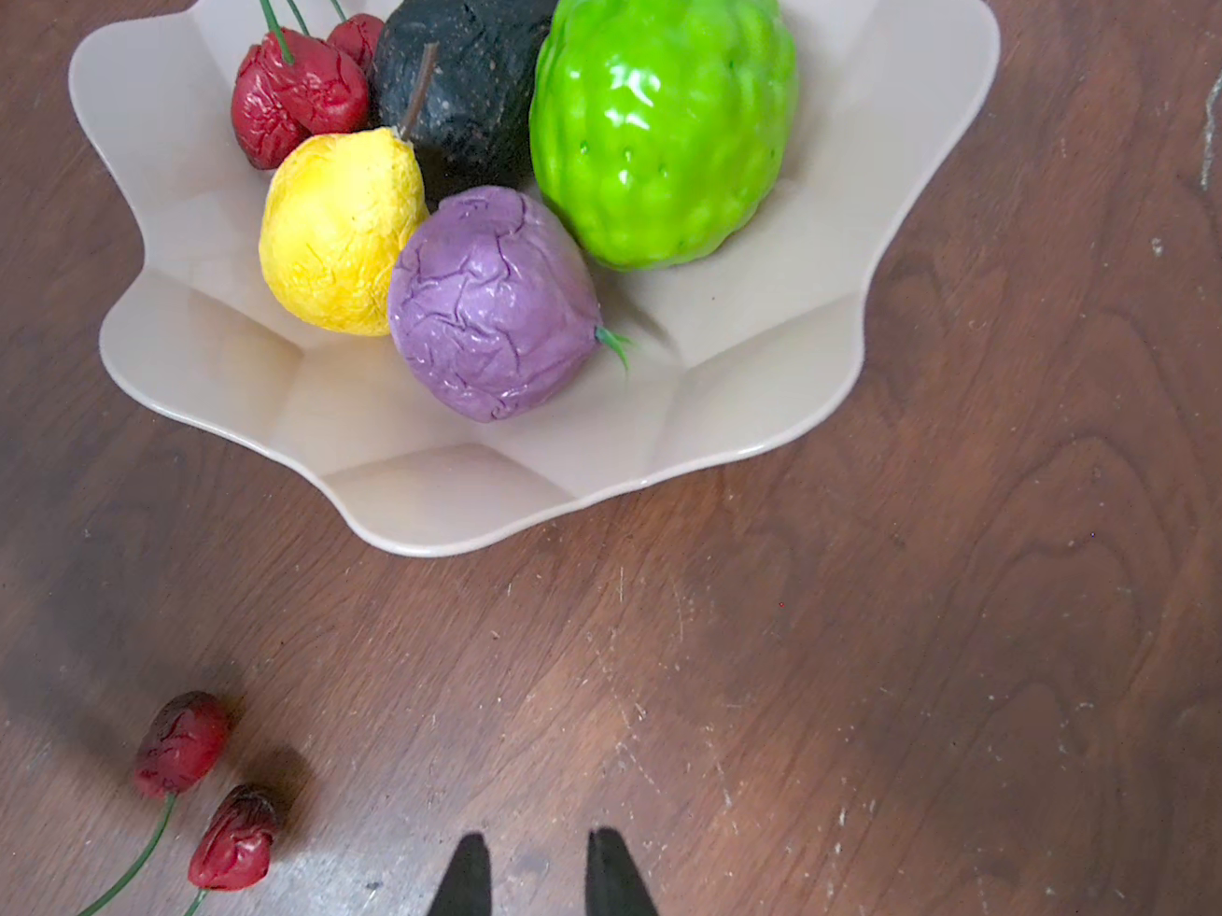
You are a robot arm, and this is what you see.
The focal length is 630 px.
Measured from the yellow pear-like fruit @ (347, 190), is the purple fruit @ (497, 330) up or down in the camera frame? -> Down.
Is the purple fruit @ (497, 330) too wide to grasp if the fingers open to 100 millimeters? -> No.
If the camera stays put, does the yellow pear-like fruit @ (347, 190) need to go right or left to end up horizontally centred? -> Right.
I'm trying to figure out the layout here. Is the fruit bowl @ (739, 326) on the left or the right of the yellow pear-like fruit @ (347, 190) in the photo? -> Right.
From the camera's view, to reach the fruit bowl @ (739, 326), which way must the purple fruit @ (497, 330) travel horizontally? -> Right.
